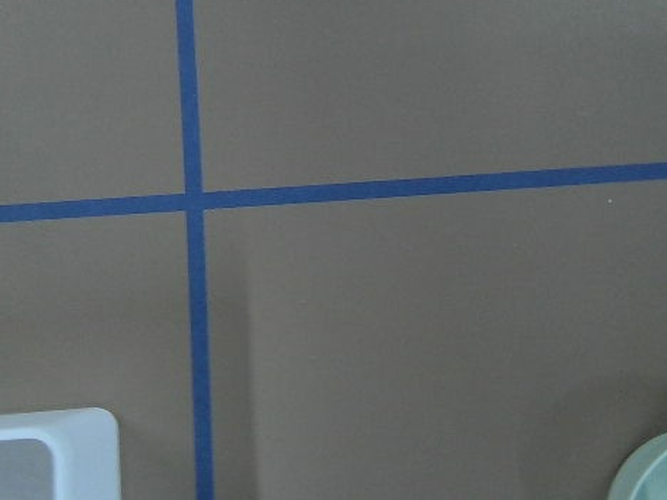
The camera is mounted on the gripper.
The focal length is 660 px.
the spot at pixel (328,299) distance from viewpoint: 37.7 cm
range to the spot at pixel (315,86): 38.4 cm
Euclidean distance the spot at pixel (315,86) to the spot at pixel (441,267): 12.7 cm
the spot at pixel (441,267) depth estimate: 38.0 cm
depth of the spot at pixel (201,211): 37.9 cm
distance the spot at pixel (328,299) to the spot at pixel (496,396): 11.0 cm
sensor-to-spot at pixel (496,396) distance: 37.6 cm
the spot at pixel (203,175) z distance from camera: 38.0 cm
